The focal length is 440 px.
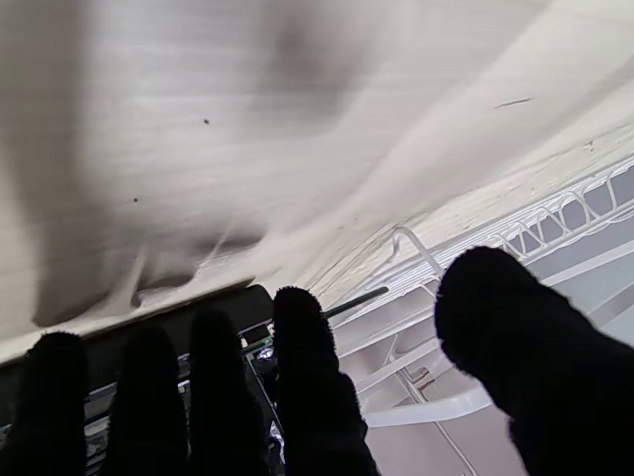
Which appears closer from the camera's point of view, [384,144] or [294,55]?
[294,55]

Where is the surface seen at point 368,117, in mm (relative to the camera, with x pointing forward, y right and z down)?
(120, 13, -32)

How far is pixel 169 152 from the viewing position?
8.6 cm

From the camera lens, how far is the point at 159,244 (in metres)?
0.121

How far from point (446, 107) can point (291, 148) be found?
2.26 inches

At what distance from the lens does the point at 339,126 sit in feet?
0.380

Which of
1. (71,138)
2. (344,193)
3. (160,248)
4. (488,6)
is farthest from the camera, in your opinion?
(344,193)

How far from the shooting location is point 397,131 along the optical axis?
0.139 m

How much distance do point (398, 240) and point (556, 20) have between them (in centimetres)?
20.3

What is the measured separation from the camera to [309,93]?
0.095 m

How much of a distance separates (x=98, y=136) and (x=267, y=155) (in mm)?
44

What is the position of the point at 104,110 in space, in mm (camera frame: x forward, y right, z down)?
(67, -33, -20)

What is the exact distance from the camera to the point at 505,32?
4.58 inches

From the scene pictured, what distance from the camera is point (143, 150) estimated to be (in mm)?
81

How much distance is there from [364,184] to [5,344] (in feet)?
0.433

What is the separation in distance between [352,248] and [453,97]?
14.1 cm

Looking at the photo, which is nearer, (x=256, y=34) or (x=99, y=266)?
(x=256, y=34)

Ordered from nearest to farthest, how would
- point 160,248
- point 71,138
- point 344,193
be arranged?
point 71,138 < point 160,248 < point 344,193

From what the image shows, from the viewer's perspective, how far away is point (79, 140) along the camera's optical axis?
6.9 cm

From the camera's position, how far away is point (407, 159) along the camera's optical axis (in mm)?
168

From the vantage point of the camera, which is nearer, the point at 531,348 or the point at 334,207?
the point at 531,348

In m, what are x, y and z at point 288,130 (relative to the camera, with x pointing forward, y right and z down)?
(0.103, -0.007, -0.025)

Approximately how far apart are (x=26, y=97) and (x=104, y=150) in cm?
1.9
